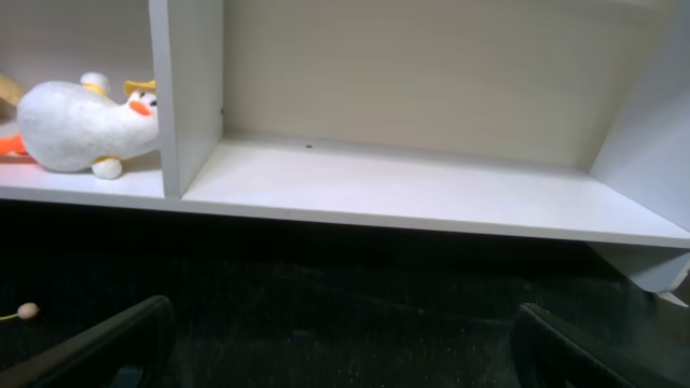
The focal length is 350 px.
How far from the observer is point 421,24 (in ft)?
1.436

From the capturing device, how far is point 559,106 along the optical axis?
0.496m

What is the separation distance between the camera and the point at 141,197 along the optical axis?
29.6cm

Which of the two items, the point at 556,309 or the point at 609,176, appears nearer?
the point at 556,309

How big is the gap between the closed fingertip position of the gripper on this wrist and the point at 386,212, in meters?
0.230

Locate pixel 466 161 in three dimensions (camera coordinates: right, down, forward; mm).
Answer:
(172, -51, 494)

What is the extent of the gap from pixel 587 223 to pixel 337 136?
314mm

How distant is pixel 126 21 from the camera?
0.402 m

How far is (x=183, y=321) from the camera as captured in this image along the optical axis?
0.301 m

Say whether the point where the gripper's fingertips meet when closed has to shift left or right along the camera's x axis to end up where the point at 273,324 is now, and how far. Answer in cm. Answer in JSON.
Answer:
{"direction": "left", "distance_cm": 6.2}

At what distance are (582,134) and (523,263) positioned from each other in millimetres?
227

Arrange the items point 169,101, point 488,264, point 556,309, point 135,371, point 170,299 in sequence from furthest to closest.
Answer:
point 488,264, point 556,309, point 170,299, point 169,101, point 135,371

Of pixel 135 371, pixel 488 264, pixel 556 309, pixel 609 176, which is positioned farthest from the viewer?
pixel 609 176

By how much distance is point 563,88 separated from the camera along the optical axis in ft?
1.591

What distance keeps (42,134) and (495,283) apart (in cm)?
46.8

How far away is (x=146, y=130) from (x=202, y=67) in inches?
3.29

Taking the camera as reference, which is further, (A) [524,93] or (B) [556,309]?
(A) [524,93]

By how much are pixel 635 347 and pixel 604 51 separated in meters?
0.368

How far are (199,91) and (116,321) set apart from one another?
1.003ft

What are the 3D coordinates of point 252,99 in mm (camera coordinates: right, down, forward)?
(-119, -129, 465)

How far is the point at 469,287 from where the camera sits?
1.288 feet

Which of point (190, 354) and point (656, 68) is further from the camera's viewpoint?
point (656, 68)

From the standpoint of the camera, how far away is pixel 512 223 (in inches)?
13.52

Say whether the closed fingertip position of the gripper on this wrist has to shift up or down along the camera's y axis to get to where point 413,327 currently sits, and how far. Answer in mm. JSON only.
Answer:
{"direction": "down", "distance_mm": 91}

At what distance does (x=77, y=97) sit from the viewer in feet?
1.001

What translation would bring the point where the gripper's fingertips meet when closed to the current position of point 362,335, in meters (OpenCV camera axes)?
(0.017, 0.092, 0.213)

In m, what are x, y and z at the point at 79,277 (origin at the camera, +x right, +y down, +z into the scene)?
(-0.251, 0.076, 0.333)
